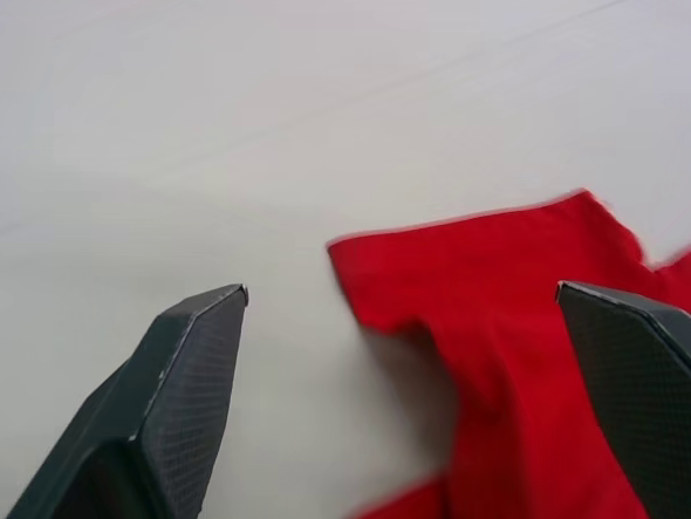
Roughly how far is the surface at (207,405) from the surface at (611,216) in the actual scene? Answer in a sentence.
Between the surface at (207,405) and the surface at (611,216), the distance is 0.18 meters.

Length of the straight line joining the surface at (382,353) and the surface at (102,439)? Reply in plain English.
Straight-line distance, the surface at (382,353) to the surface at (102,439): 0.10 meters.

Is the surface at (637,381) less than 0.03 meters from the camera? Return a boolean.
false

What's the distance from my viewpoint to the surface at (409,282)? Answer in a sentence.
From the viewpoint of this photo, the surface at (409,282) is 0.16 meters away.

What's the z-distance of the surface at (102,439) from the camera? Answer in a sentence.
Looking through the camera, the surface at (102,439) is about 0.05 meters away.

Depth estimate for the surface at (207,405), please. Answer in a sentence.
The depth of the surface at (207,405) is 0.07 meters.

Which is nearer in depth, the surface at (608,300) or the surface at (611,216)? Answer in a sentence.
Of the surface at (608,300) and the surface at (611,216), the shallower in depth is the surface at (608,300).

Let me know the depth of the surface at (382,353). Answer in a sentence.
The estimated depth of the surface at (382,353) from the camera is 0.14 meters.

